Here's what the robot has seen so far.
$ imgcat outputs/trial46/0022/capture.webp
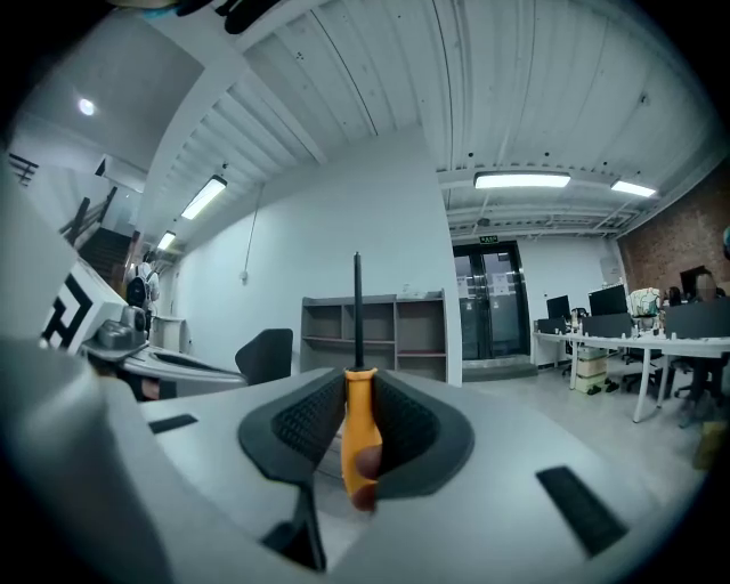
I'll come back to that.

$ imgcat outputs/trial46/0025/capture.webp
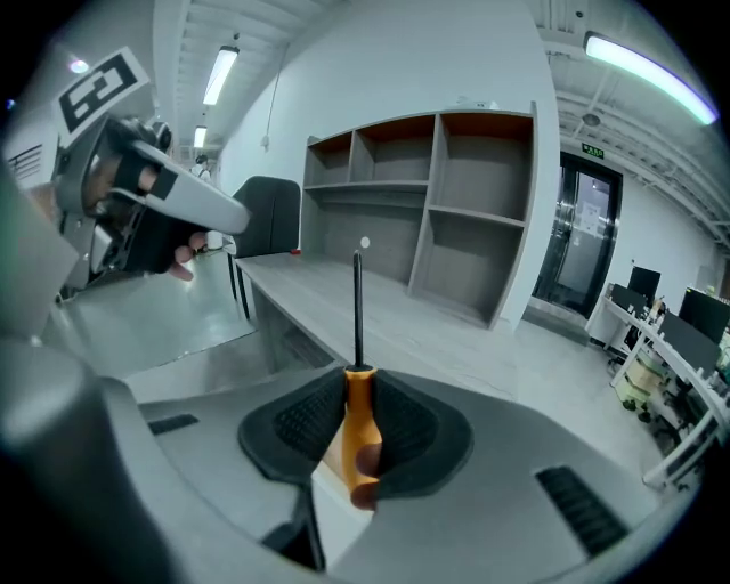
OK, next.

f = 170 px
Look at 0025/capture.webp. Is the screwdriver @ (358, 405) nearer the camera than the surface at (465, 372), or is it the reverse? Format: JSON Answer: {"estimate": "screwdriver @ (358, 405)"}
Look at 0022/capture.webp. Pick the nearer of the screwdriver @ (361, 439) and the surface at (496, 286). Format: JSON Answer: {"estimate": "screwdriver @ (361, 439)"}
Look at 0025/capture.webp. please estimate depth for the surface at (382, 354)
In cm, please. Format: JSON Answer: {"estimate_cm": 29.0}
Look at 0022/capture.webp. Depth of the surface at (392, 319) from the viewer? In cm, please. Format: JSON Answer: {"estimate_cm": 100.5}
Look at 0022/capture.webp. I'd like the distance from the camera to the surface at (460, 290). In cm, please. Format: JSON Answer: {"estimate_cm": 324.8}
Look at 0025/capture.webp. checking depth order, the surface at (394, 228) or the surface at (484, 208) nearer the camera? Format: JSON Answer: {"estimate": "surface at (484, 208)"}
